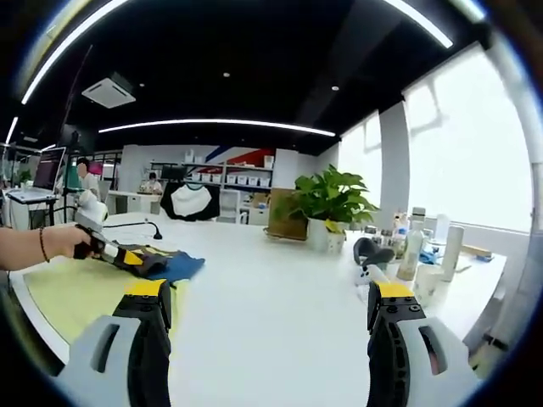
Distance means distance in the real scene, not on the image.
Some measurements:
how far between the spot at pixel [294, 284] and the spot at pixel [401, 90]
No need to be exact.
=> About 2979 mm.
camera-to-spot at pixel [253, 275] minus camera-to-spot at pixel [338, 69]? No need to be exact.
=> About -1373 mm.
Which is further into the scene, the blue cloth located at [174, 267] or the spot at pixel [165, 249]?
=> The spot at pixel [165, 249].
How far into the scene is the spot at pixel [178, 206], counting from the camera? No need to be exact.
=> About 1189 mm.
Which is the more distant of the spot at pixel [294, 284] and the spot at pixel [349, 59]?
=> The spot at pixel [349, 59].
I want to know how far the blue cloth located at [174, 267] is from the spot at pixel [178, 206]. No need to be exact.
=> About 936 mm.
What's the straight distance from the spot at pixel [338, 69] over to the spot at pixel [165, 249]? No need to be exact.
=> About 2684 mm.
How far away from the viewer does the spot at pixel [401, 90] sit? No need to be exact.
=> About 1709 mm.
